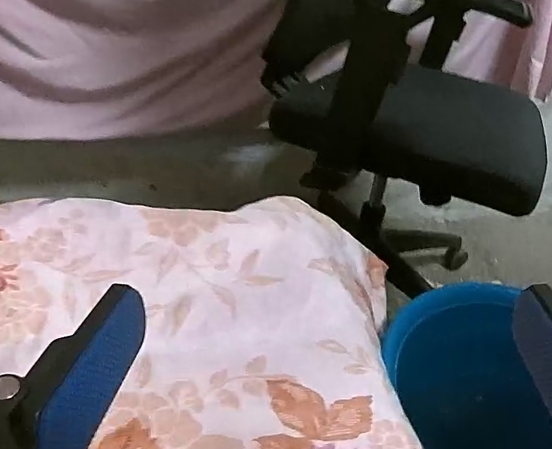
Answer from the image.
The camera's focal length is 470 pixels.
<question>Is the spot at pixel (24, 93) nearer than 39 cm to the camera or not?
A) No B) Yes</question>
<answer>A</answer>
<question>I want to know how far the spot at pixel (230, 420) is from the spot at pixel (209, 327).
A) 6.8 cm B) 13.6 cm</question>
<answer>A</answer>
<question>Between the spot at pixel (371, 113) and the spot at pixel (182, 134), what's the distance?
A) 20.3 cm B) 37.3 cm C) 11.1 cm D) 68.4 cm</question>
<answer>D</answer>
